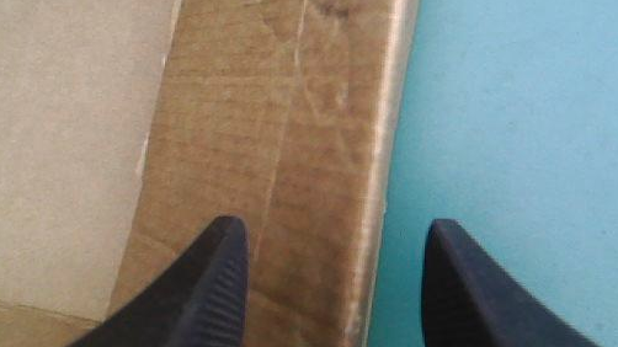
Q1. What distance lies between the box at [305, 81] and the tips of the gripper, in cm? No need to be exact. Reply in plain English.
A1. The fingertips are 4 cm from the box at [305, 81].

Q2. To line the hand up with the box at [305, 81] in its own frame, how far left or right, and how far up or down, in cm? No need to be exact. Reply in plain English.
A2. The in-plane displacement from the gripper axis to the box at [305, 81] amounts to 1 cm left and 3 cm up.

